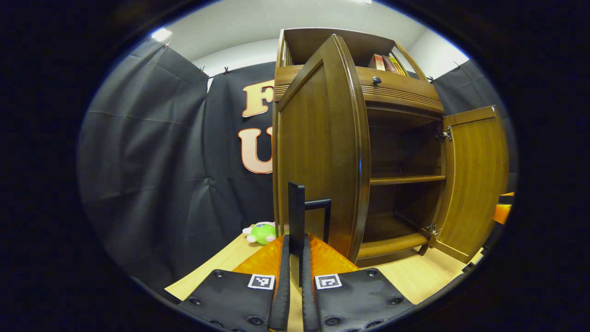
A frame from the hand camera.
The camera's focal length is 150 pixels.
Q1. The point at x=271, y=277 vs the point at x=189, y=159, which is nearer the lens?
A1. the point at x=271, y=277

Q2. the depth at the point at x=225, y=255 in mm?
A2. 433 millimetres

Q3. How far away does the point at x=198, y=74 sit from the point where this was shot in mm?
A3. 715 millimetres

